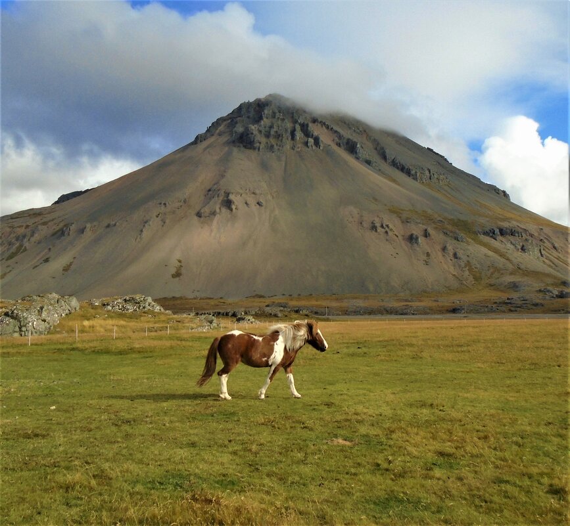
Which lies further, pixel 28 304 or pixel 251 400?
pixel 28 304

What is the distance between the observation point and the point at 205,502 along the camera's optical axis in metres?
8.16

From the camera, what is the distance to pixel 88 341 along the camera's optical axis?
44812mm

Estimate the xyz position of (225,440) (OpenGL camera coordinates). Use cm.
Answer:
(-155, -461, -1222)

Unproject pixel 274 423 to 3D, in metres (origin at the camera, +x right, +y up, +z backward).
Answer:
(-0.31, -4.76, -13.91)

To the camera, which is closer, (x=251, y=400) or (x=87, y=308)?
(x=251, y=400)

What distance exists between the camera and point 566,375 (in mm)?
23016

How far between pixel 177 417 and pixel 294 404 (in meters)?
4.32

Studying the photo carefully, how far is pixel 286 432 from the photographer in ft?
42.6

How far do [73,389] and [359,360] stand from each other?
17.9 m

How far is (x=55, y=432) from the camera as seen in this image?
511 inches

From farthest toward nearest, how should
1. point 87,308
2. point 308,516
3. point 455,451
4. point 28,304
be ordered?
point 87,308 > point 28,304 > point 455,451 > point 308,516

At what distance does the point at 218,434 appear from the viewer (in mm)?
12812

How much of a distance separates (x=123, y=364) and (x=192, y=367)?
206 inches

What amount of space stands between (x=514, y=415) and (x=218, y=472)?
10.1 meters

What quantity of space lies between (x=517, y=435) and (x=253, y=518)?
8.53m

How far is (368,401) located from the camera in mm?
17344

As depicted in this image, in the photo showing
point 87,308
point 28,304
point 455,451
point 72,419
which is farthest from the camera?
point 87,308

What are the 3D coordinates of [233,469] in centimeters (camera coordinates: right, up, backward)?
(-109, -441, -1001)

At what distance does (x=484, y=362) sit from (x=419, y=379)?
7.90m

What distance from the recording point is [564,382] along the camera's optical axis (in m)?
21.1

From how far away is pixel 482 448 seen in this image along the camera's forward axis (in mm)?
11438

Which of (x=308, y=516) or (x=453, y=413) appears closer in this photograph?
(x=308, y=516)
